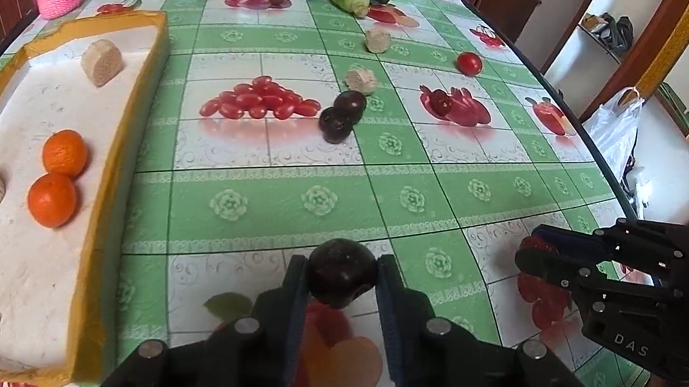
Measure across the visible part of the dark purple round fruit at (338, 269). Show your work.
True size: about 2.3 cm
Edge pixels: (321, 244), (357, 296)
Size in pixels = sqrt((357 - 321)^2 + (296 - 244)^2) = 63 px
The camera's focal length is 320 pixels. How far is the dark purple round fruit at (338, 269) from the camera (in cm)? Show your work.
Distance from the camera = focal length * true size / size in pixels = 320 * 2.3 / 63 = 11.7 cm
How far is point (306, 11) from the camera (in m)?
0.367
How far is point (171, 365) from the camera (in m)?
0.065
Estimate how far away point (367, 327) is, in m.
0.163
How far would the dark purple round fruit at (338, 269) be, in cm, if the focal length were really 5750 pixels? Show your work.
Distance from the camera = focal length * true size / size in pixels = 5750 * 2.3 / 63 = 209.9 cm
